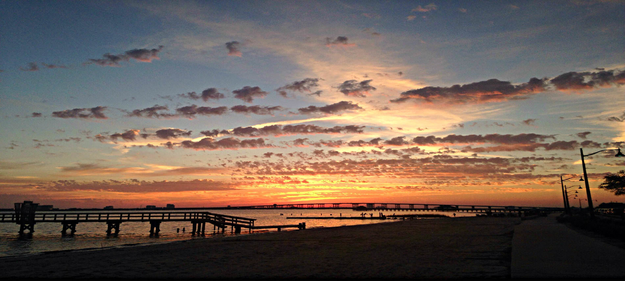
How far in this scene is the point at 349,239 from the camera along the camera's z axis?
89.5ft

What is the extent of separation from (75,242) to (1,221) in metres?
12.8

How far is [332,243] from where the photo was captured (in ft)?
77.7

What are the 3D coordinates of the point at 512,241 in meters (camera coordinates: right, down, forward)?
(10.80, 5.42, 19.12)

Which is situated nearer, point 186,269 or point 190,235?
point 186,269

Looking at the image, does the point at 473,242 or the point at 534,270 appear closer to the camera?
the point at 534,270

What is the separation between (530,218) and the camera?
231ft

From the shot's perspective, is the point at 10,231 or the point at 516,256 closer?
the point at 516,256

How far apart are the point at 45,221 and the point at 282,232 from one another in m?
34.7

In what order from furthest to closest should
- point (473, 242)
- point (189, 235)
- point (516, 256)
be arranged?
point (189, 235)
point (473, 242)
point (516, 256)

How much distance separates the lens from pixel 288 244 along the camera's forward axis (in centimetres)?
2388

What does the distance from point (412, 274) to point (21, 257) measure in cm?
2135

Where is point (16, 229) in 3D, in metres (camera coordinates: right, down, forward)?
(-62.70, 18.82, 75.25)

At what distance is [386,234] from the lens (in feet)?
106

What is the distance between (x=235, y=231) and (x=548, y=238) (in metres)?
41.0

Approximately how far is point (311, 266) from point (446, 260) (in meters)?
5.36

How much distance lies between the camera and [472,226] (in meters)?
43.7

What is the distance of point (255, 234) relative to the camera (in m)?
40.5

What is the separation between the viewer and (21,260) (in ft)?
60.4

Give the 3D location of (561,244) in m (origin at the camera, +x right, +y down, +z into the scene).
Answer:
(11.17, 4.65, 15.94)

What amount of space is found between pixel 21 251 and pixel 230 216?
23.6 metres

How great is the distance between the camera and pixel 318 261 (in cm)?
1488

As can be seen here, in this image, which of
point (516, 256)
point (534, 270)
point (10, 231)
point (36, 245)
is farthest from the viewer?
point (10, 231)
